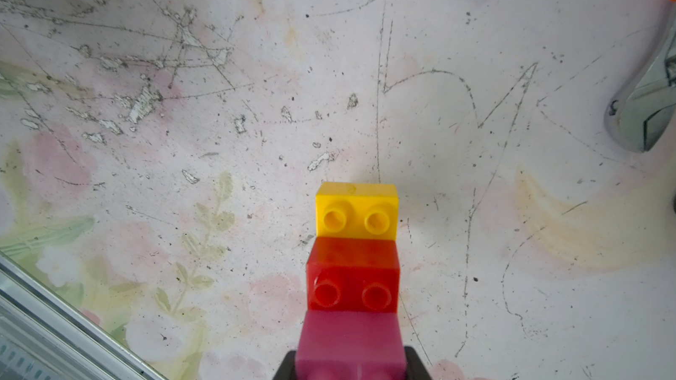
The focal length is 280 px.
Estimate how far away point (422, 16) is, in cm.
18.6
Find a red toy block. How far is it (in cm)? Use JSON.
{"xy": [353, 267], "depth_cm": 9.5}
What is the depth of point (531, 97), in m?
0.194
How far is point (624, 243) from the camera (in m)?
0.218
